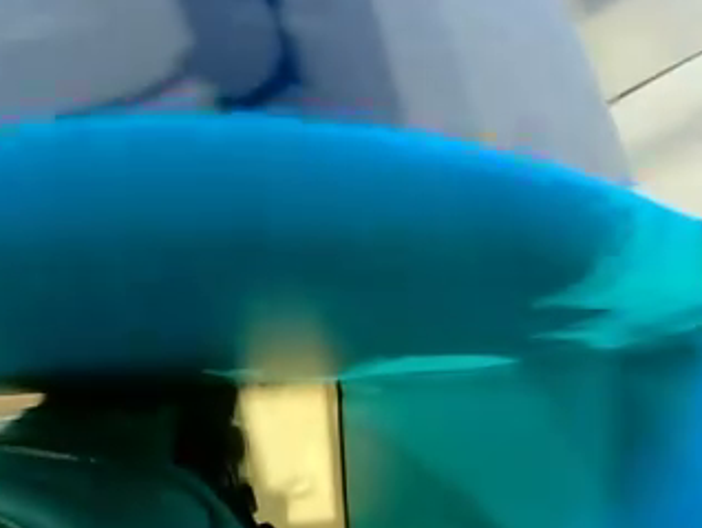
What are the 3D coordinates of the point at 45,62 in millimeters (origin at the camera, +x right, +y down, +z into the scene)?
(-122, -96, 157)

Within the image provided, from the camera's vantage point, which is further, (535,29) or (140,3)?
(535,29)

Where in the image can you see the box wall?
[226, 252]

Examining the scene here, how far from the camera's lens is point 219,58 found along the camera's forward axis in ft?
0.61

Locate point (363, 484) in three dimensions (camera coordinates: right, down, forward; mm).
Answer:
(6, 74, 145)

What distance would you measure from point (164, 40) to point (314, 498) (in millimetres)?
197

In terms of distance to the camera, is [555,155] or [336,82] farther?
[555,155]

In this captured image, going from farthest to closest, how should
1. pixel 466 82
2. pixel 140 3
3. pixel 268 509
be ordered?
pixel 466 82 → pixel 140 3 → pixel 268 509

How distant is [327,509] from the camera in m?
0.15

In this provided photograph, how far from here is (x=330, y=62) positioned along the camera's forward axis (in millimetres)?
206

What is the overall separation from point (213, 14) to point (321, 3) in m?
0.06

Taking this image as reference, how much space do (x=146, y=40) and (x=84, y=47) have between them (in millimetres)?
27

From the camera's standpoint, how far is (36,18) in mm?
161

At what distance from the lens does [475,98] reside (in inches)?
9.27

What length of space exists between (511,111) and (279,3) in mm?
133

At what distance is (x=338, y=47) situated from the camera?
0.691 ft

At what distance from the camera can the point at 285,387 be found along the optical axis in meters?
0.15

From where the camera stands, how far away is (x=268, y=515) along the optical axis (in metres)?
0.14
